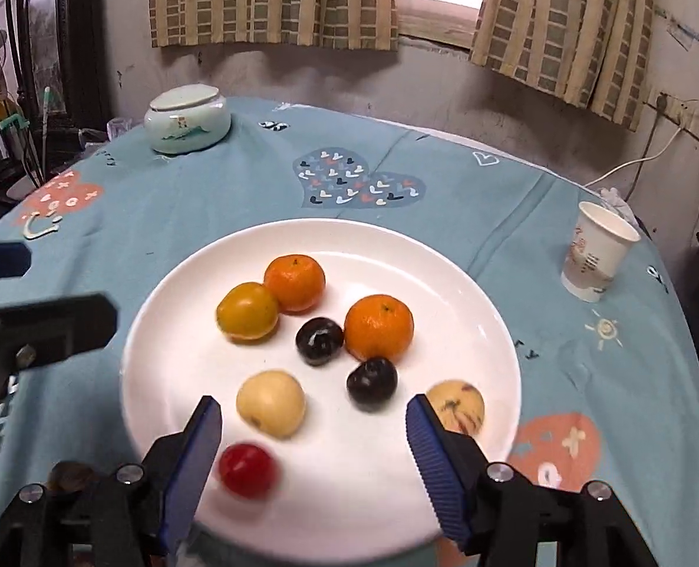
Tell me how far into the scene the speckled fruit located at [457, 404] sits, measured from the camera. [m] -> Its depth is about 0.191 m.
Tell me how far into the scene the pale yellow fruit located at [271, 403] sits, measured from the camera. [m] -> Its depth is about 0.182 m.
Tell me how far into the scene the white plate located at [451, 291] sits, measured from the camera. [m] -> Its depth is about 0.274 m.
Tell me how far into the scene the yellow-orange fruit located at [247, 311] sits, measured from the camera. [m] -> Its depth is about 0.225 m.
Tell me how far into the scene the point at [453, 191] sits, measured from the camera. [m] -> Its depth is about 0.431 m.
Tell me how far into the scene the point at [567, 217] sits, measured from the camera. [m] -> Its depth is about 0.426 m.
